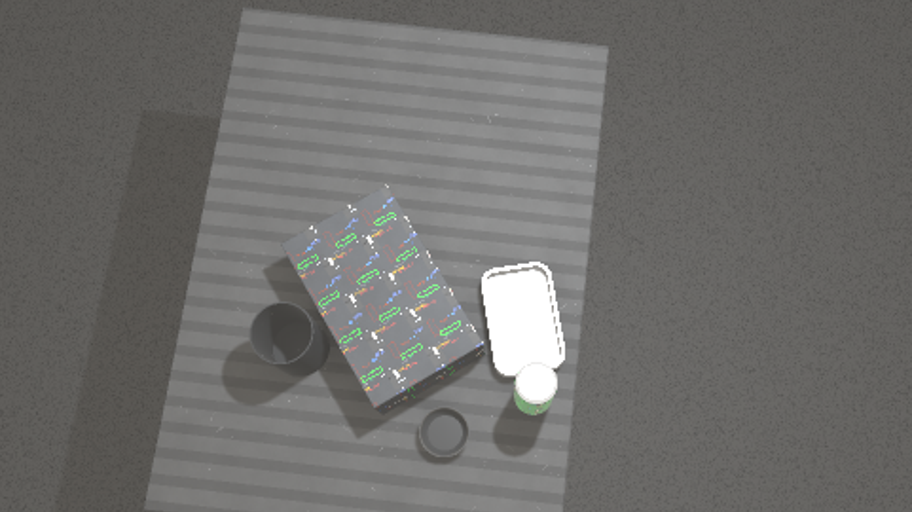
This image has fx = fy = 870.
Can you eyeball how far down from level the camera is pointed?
73 degrees.
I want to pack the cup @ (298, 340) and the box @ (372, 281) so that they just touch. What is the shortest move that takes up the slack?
12 millimetres.
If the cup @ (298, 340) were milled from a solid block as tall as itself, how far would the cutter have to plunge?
106 millimetres.
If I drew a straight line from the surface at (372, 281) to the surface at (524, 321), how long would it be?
221 millimetres.
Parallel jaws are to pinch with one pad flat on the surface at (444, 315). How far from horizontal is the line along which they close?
90 degrees.
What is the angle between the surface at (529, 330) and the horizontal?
0 degrees.
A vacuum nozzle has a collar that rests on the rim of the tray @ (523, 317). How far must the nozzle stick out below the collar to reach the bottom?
22 millimetres.
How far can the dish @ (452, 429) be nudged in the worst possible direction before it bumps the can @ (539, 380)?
71 millimetres.
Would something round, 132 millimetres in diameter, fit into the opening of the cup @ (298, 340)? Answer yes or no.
No.
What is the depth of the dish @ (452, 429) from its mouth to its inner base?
18 millimetres.
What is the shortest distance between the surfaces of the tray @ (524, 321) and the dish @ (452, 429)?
77 millimetres.
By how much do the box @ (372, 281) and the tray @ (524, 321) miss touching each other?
11 millimetres.
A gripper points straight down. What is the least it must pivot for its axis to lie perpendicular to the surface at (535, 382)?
0 degrees.
